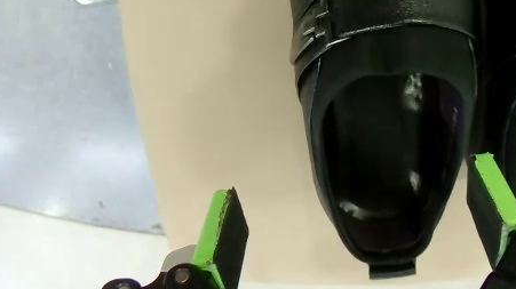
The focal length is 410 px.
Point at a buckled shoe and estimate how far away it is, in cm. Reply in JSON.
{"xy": [378, 14], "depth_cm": 14.5}
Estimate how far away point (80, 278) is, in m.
1.685
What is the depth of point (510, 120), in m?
0.165
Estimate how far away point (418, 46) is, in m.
0.139
